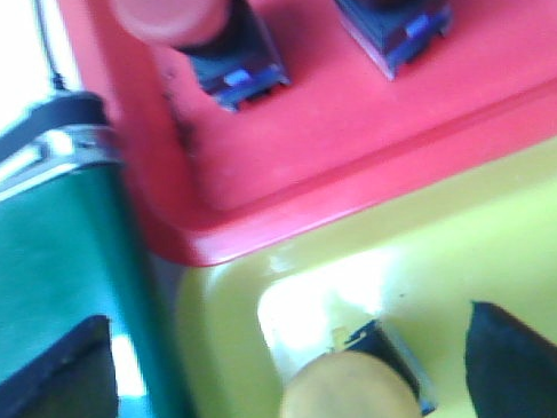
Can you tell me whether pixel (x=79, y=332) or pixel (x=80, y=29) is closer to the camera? Pixel (x=79, y=332)
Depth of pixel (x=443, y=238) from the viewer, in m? 0.220 m
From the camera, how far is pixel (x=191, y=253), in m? 0.213 m
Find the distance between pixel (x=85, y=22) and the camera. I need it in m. 0.235 m
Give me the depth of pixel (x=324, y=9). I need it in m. 0.240 m
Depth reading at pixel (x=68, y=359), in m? 0.096 m
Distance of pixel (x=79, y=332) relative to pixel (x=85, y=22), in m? 0.168 m
